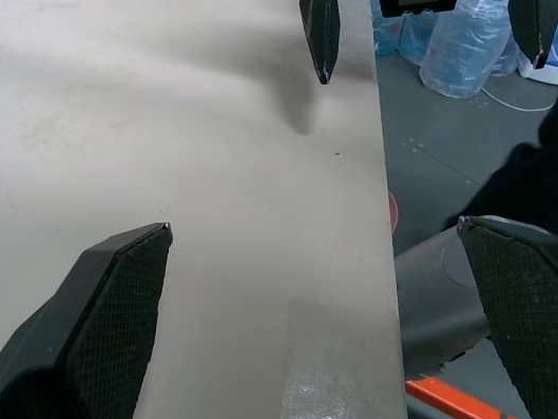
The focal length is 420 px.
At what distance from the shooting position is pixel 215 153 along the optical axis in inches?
7.43

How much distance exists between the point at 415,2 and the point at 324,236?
0.12 metres

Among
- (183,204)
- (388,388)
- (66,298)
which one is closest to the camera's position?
(66,298)

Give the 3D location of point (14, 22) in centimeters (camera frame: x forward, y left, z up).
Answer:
(24.8, 16.0, 11.3)

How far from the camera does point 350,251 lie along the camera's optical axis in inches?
6.10

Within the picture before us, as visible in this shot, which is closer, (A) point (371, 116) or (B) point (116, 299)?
(B) point (116, 299)

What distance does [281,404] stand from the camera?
0.374 feet

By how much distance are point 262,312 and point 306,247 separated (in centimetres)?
3.3

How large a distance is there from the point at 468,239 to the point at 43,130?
184mm

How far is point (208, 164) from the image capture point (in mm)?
183

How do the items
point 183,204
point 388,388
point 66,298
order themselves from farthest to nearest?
point 183,204, point 388,388, point 66,298

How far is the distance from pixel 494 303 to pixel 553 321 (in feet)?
0.06

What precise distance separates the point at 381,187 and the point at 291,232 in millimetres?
50

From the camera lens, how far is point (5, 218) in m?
0.15

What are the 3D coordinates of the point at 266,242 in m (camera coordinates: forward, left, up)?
(0.154, 0.005, -0.012)

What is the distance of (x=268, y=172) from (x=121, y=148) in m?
0.07

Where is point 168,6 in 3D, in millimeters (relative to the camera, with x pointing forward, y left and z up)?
(282, 75, 138)

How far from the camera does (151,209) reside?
0.521 ft

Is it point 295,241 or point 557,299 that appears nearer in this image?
point 557,299

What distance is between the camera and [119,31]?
254 millimetres

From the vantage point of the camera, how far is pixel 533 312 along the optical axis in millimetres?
73

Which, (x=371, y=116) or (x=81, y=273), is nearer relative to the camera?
(x=81, y=273)

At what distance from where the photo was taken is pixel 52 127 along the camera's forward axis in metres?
0.19
